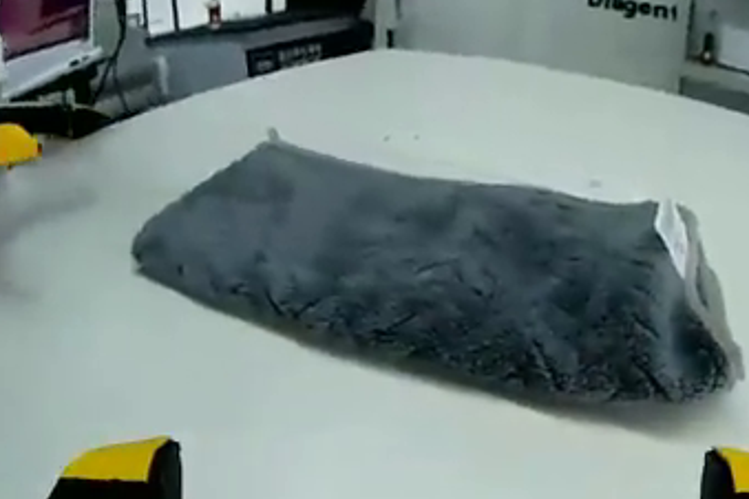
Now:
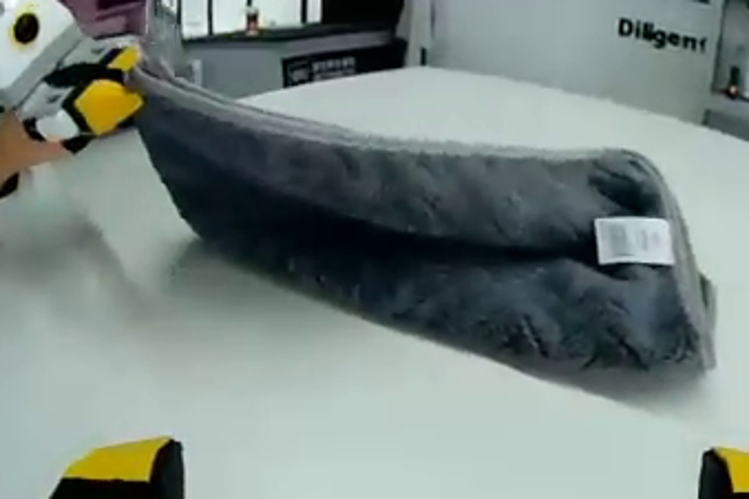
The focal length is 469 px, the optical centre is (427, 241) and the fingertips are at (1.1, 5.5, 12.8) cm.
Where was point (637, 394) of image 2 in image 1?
[663, 421]
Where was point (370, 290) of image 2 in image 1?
[351, 306]
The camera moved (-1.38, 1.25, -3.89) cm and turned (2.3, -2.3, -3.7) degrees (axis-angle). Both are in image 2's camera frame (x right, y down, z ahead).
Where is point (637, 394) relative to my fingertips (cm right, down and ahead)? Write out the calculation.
Same point in image 1: (663, 421)
Lens distortion: too large to triangulate
Depth ≈ 21.9 cm
Right of the camera ≈ 11.0 cm
Down from the camera ≈ 8.0 cm
From the fingertips = (right, down, depth) - fingertips = (11.0, 8.0, 21.9) - (1.1, 5.5, 12.8) = (9.9, 2.5, 9.1) cm
If I closed now, would that point be between the fingertips? no
